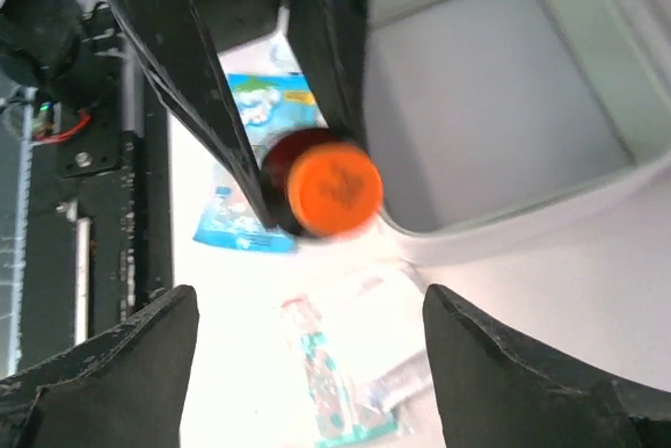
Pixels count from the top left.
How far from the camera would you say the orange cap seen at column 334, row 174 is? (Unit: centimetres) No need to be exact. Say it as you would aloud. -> Sixteen centimetres.
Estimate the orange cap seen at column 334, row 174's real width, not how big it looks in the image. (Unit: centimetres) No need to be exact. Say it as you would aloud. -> Three centimetres.
